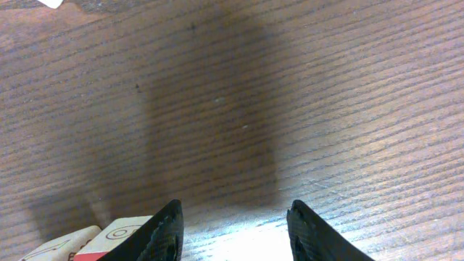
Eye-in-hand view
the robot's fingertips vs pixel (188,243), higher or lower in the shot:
higher
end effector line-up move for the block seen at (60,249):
68 mm to the left / 11 mm down
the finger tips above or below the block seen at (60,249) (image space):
above
